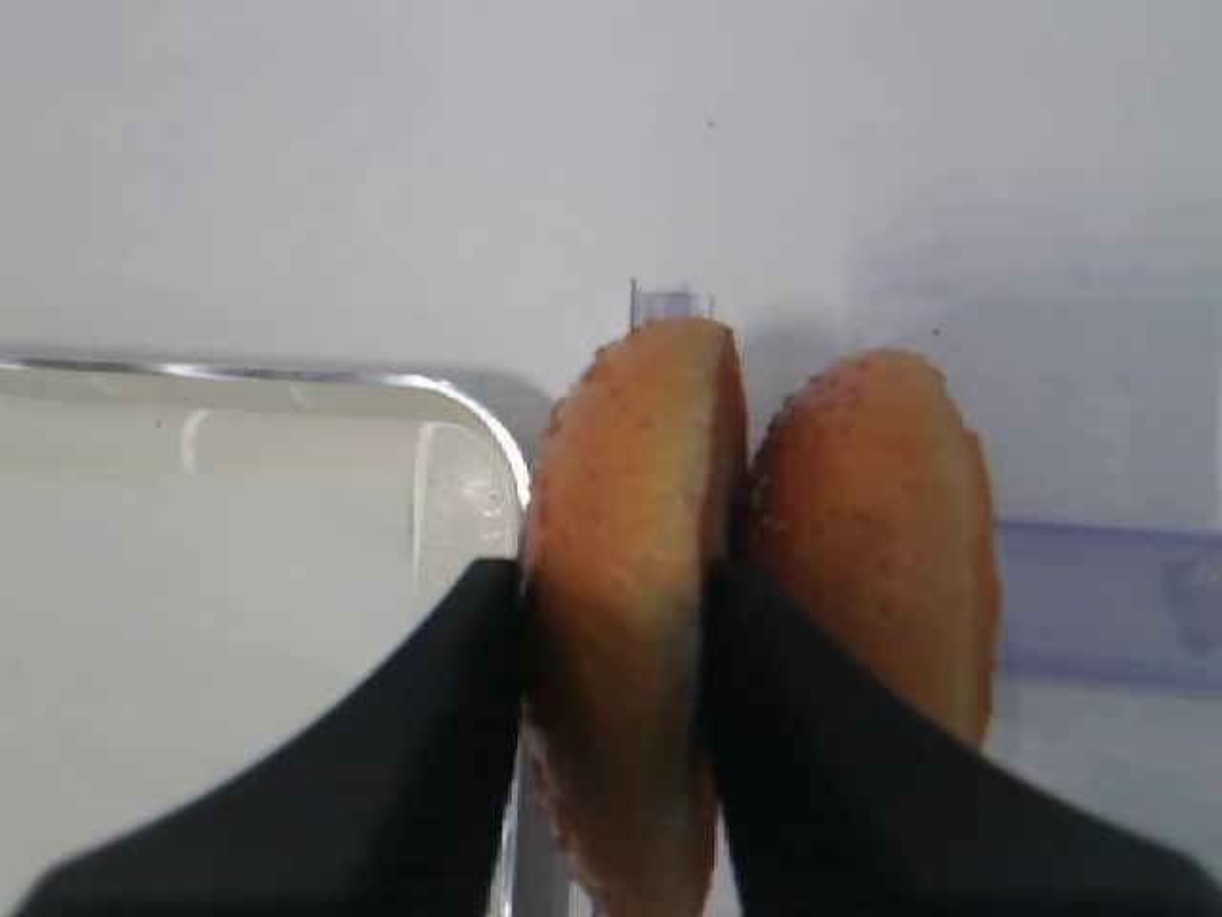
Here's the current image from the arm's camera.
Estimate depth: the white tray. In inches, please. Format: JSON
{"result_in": 9.6}
